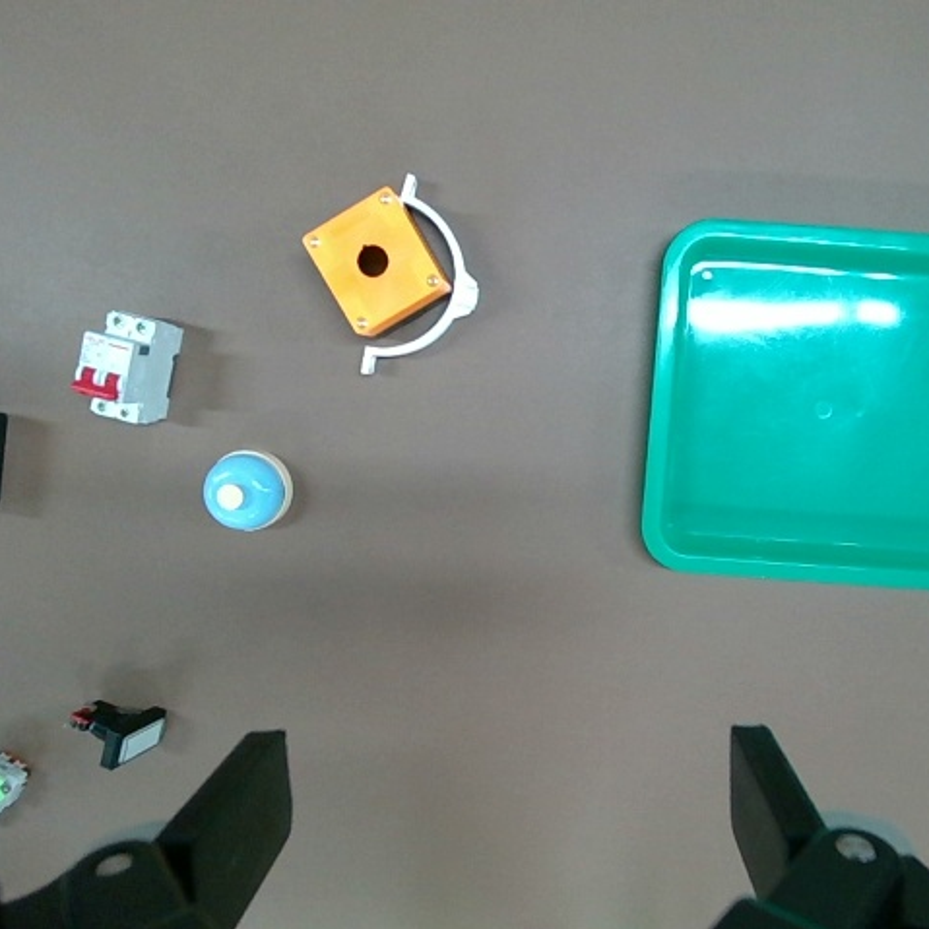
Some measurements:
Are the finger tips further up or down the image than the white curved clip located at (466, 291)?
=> down
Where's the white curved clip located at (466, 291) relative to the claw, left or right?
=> left
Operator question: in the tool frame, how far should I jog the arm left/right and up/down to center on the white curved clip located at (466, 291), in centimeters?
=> left by 5.5 centimeters and up by 14.5 centimeters
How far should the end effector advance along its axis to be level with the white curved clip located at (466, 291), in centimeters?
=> 42.2 centimeters
